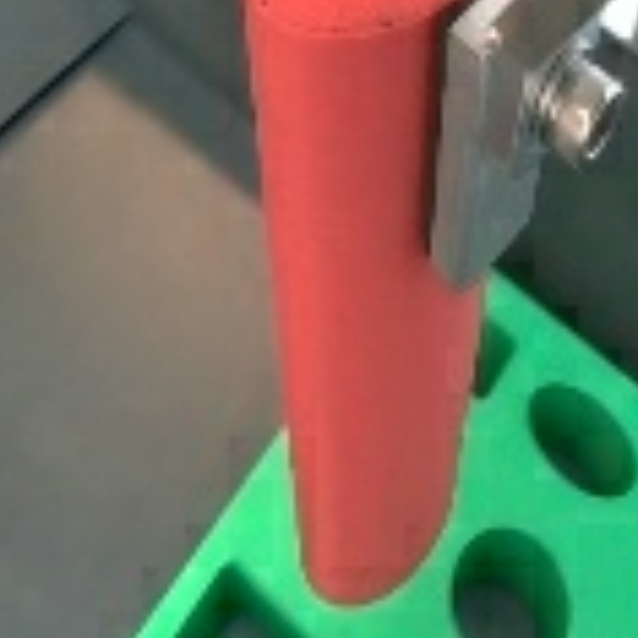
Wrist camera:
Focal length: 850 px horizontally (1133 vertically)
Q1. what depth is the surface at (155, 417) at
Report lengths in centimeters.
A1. Approx. 46.1 cm

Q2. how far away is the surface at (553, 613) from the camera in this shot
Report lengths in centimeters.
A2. Approx. 38.9 cm

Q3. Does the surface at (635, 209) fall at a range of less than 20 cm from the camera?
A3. No

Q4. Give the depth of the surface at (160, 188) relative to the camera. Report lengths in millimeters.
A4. Approx. 527 mm

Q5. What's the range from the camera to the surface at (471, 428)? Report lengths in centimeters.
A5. Approx. 40.4 cm

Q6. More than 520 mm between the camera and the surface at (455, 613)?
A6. No

